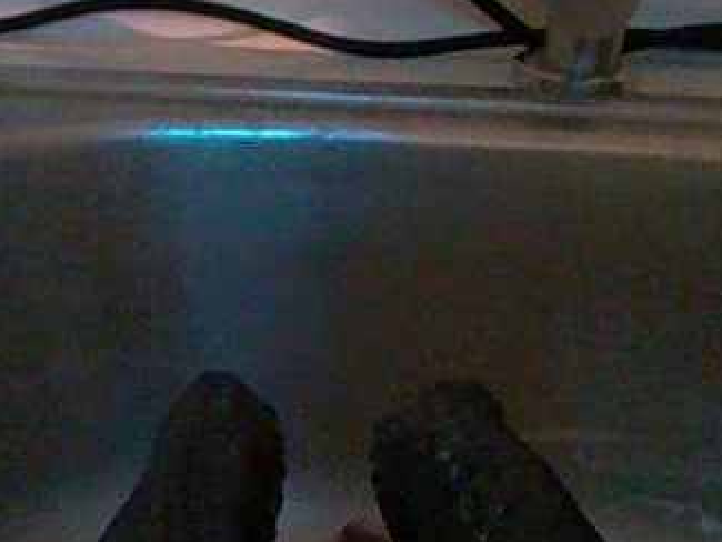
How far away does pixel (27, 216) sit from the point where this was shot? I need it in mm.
287 mm

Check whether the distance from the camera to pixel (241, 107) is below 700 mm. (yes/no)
yes

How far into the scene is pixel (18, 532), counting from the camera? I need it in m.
0.309 m

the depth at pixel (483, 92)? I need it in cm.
32.3 cm

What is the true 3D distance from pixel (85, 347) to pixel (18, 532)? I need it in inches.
2.9 in

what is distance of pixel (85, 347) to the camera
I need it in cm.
30.8 cm

